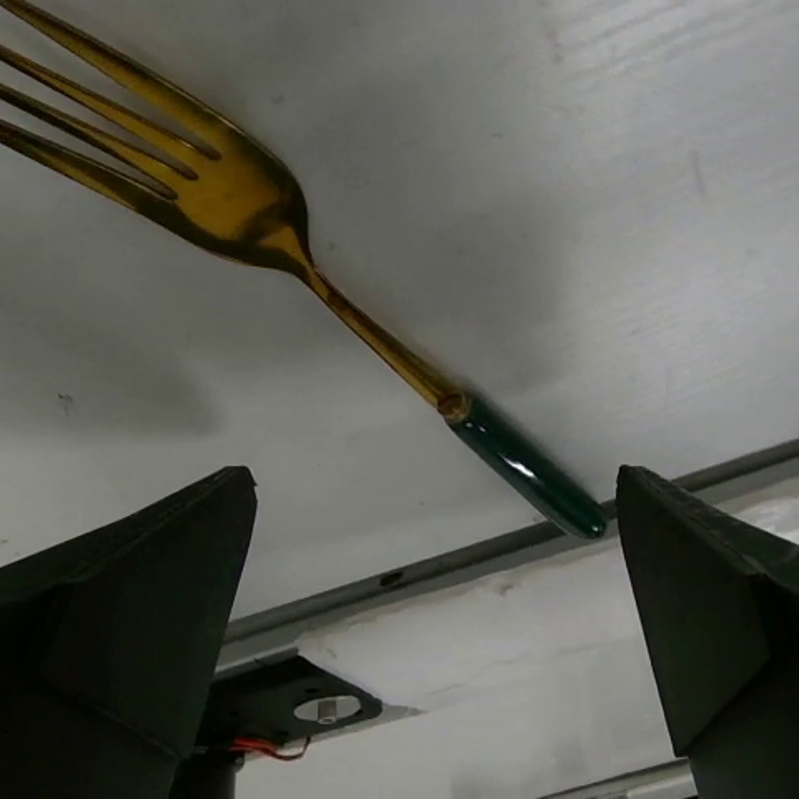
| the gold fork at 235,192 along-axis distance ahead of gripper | 1.5 cm |
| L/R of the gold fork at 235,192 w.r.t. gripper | Left |
